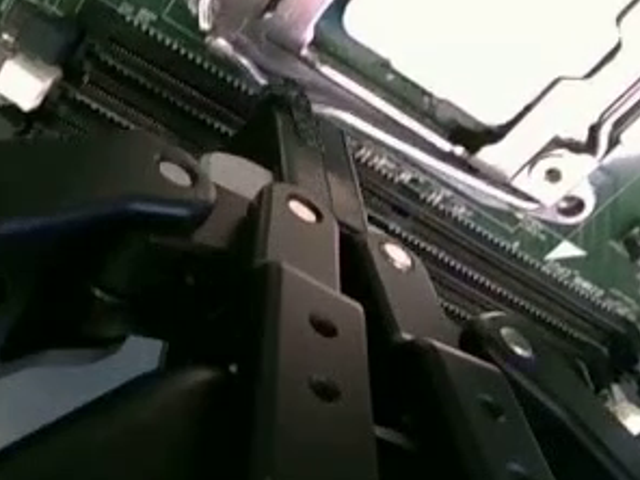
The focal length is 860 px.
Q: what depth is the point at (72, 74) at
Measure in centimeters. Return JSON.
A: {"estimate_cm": 15.2}
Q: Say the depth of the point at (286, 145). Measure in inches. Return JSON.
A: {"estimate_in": 5.6}
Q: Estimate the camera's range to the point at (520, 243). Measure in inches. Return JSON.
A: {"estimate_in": 7.5}
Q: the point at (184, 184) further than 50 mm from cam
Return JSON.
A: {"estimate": true}
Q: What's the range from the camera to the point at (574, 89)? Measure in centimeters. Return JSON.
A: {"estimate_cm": 16.0}
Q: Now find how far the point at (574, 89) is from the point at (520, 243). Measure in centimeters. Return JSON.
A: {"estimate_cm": 4.1}
